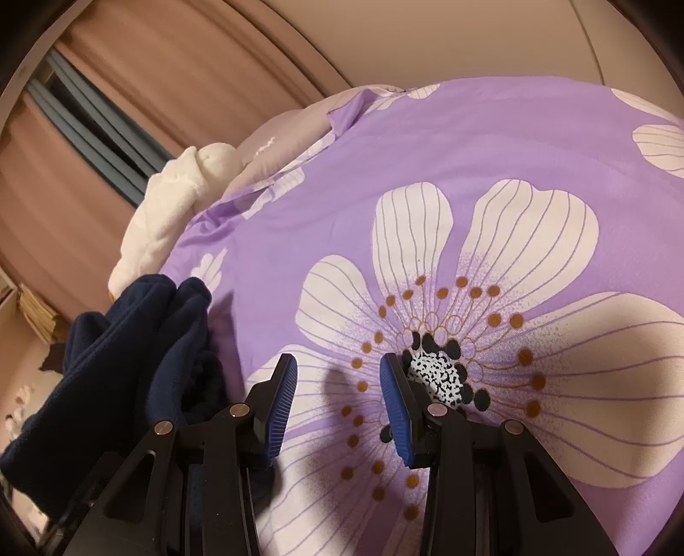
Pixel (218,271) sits 15.7 inches from the camera.
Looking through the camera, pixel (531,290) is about 3.3 inches away.
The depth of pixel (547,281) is 3.1 inches.
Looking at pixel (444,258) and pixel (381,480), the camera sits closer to pixel (381,480).
